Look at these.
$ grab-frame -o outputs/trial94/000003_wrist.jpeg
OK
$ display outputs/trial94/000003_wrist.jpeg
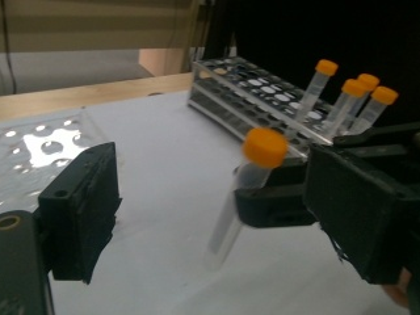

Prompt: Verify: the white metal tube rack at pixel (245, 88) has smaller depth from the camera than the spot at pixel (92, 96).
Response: Yes

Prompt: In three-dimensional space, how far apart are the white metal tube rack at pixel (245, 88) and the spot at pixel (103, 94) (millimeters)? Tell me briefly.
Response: The distance is about 243 mm.

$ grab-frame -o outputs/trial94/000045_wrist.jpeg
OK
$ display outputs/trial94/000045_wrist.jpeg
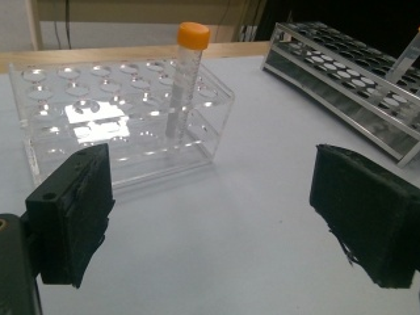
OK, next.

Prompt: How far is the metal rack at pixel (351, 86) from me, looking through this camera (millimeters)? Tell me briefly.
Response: 386 mm.

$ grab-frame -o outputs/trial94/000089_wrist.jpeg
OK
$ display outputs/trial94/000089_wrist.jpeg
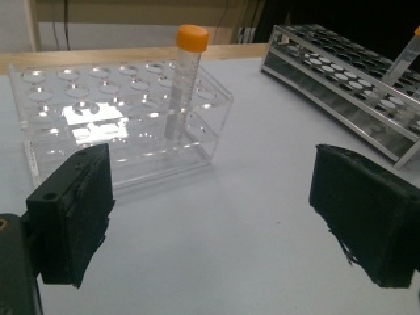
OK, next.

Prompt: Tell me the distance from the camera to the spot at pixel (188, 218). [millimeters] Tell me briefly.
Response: The camera is 224 mm from the spot at pixel (188, 218).

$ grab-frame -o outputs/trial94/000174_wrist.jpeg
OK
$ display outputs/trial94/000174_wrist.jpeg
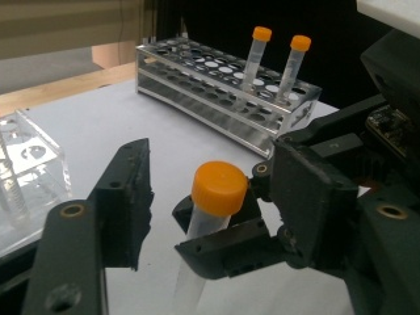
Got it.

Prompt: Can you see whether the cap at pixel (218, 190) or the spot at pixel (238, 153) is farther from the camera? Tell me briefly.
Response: the spot at pixel (238, 153)

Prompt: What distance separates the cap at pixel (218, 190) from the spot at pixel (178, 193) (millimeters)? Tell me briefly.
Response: 190 mm

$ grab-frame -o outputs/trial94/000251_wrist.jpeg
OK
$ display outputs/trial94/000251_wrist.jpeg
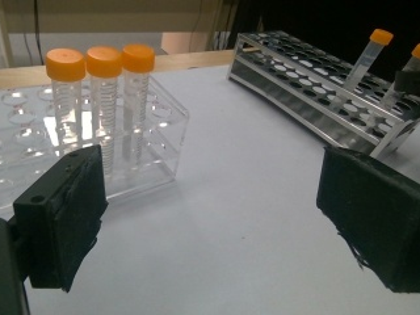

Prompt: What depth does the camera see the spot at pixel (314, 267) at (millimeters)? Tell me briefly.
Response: It's roughly 233 mm from the lens.

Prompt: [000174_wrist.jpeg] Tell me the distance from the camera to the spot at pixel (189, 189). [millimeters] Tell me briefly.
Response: It's about 299 mm away.

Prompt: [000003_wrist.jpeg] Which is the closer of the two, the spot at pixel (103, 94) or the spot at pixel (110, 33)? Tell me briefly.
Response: That's the spot at pixel (103, 94).

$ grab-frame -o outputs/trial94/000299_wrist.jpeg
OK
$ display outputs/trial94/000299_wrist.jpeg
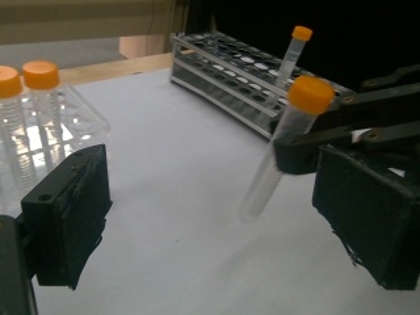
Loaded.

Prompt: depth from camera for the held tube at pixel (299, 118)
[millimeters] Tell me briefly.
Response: Roughly 154 mm from the viewpoint.

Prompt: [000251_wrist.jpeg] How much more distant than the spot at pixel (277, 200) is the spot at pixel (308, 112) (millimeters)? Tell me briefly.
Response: The spot at pixel (308, 112) is 108 mm farther back.

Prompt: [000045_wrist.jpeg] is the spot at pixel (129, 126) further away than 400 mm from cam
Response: No

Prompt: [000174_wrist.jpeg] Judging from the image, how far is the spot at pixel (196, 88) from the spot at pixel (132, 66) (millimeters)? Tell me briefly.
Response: That's roughly 248 mm.

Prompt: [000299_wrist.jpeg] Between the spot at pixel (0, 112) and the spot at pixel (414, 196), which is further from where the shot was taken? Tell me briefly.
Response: the spot at pixel (0, 112)

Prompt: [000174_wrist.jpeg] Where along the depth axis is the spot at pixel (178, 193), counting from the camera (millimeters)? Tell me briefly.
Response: Roughly 291 mm.

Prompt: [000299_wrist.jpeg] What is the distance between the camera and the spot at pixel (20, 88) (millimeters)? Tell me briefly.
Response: Roughly 159 mm.

